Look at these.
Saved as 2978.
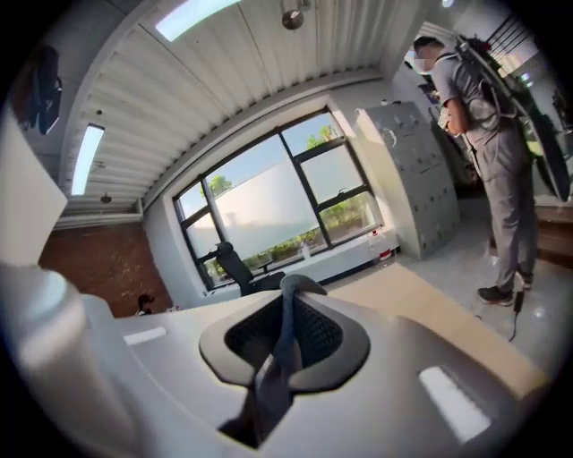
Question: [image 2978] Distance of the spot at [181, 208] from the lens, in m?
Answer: approx. 2.41 meters

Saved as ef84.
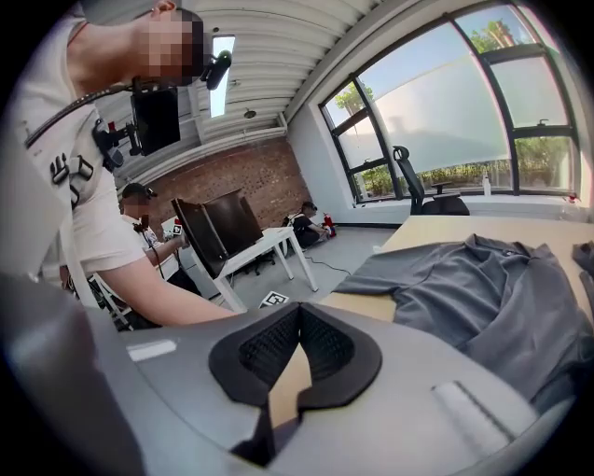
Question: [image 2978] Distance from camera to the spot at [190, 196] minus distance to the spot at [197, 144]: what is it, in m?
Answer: approx. 0.59 meters

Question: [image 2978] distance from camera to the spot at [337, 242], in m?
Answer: approx. 2.01 meters

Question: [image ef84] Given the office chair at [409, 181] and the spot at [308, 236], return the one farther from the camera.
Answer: the spot at [308, 236]

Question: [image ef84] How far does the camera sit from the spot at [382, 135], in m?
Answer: approx. 1.57 meters

